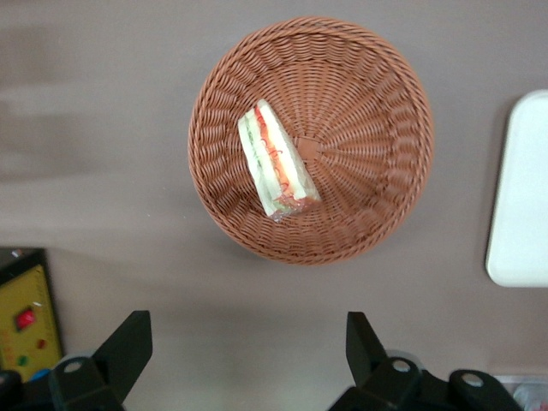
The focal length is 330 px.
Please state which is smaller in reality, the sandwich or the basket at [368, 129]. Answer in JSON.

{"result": "sandwich"}

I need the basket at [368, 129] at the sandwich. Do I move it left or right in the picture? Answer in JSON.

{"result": "left"}

